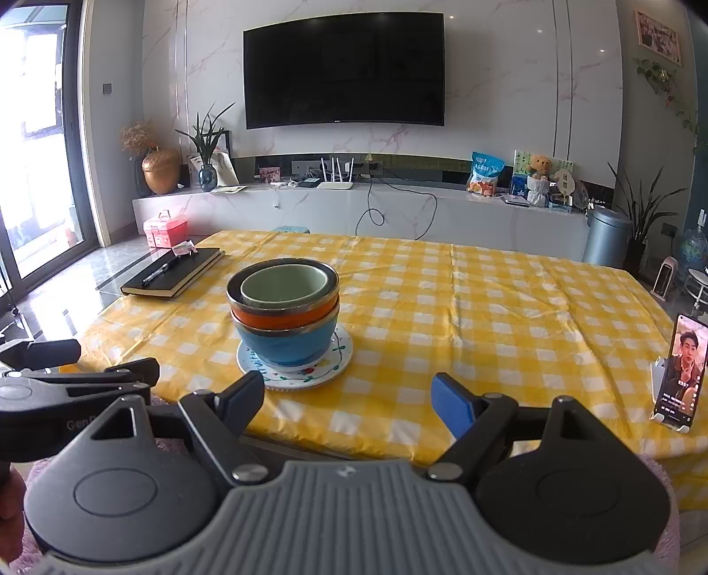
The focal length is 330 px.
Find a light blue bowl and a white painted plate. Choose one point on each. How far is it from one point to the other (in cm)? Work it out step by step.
Light blue bowl: pixel (286, 350), depth ~ 35.9 cm
White painted plate: pixel (337, 356), depth ~ 40.1 cm
Difference across the image ~ 5.7 cm
Depth difference = 40.1 - 35.9 = 4.2 cm
Straight-line distance = sqrt(difference across the image**2 + depth difference**2) = sqrt(5.7**2 + 4.2**2) = 7.1 cm
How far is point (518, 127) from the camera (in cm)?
152.8
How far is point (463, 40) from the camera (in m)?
1.355
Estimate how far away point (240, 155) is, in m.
2.032
